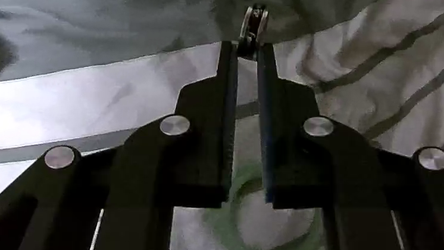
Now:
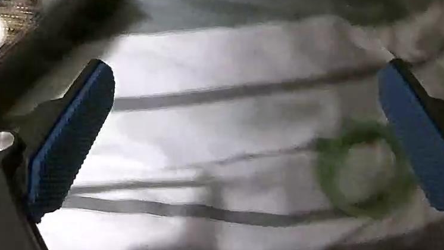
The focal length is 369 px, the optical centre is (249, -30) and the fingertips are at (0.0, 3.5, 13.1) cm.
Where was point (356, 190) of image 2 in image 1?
[264, 236]
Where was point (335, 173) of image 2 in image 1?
[237, 219]
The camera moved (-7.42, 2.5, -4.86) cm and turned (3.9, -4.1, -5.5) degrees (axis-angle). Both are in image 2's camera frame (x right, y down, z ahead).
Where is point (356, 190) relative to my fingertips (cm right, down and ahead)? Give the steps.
Match in image 1: (264, 236)
Lens distortion: too large to triangulate
Depth ≈ 22.8 cm
Right of the camera ≈ 7.9 cm
Down from the camera ≈ 16.1 cm
Offset = (right, down, depth) - fingertips = (7.9, 16.1, 22.8) - (0.0, 3.5, 13.1) = (7.9, 12.6, 9.7) cm
Between the fingers? no
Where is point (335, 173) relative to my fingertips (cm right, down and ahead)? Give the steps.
Match in image 1: (237, 219)
Lens distortion: too large to triangulate
Depth ≈ 23.0 cm
Right of the camera ≈ 6.1 cm
Down from the camera ≈ 14.5 cm
Offset = (right, down, depth) - fingertips = (6.1, 14.5, 23.0) - (0.0, 3.5, 13.1) = (6.1, 11.0, 9.9) cm
Between the fingers? no
